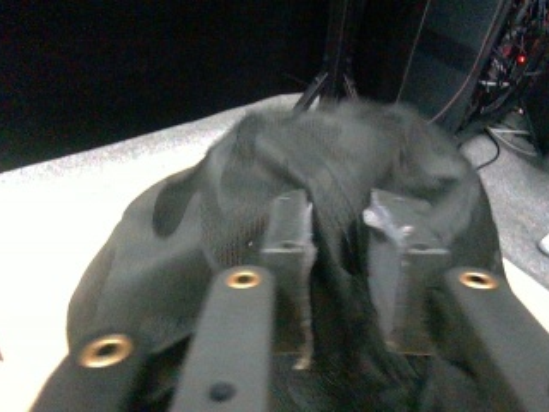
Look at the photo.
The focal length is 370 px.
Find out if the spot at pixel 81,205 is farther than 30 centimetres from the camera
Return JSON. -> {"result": true}
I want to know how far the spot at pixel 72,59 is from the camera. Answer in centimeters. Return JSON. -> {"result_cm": 97.7}
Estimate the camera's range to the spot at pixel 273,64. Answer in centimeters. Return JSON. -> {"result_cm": 131.1}
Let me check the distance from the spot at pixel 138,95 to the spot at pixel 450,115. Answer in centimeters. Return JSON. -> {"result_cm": 114.5}
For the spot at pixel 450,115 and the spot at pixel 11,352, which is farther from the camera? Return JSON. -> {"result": "spot at pixel 450,115"}
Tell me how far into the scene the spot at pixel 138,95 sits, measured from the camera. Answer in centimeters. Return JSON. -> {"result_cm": 112.4}
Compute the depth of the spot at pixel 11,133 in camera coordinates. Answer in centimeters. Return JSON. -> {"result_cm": 100.7}
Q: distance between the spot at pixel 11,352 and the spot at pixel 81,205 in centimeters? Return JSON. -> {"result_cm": 18.3}
